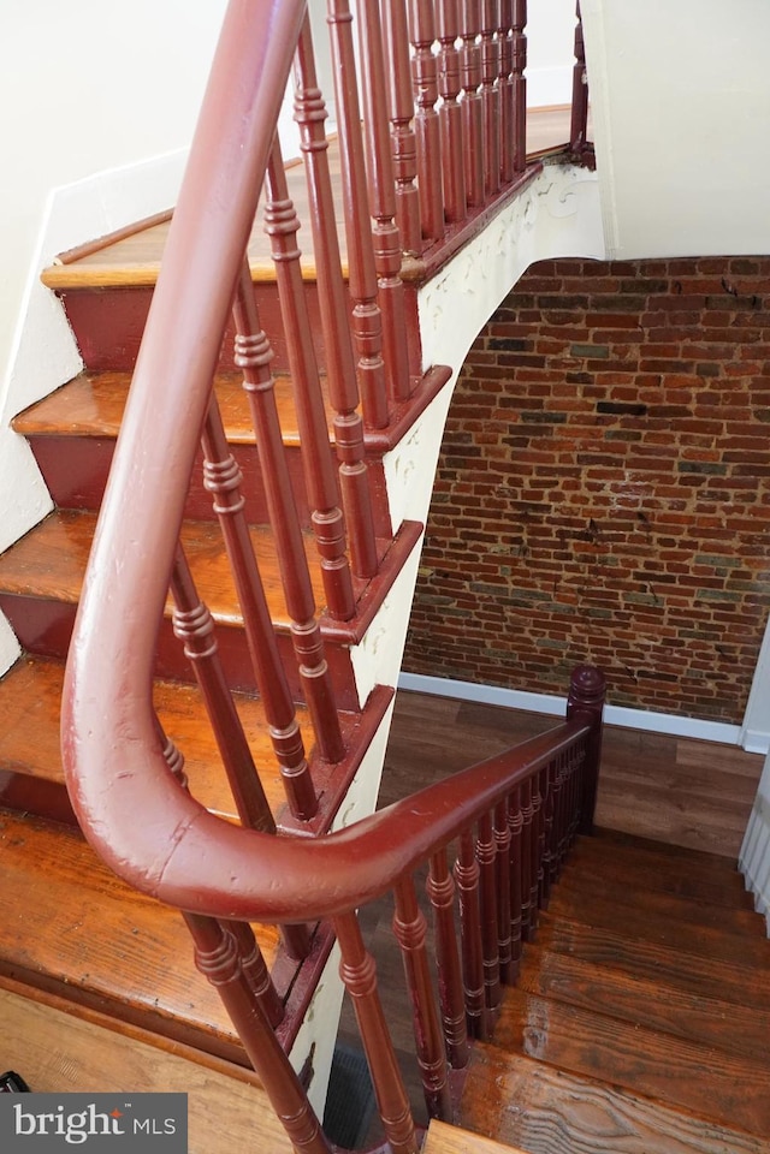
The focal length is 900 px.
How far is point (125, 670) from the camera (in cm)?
97.3
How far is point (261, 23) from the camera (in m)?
1.043
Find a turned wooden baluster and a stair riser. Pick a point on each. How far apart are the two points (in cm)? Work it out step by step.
Turned wooden baluster: pixel (332, 315), depth ≈ 125.9 cm
Stair riser: pixel (131, 308), depth ≈ 188.7 cm
Difference in the image plane ≈ 49.7 cm
Depth difference = 188.7 - 125.9 = 62.8 cm
Total distance = √(difference in the image plane² + depth difference²) = √(49.7² + 62.8²) = 80.1 cm
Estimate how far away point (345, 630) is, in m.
1.443
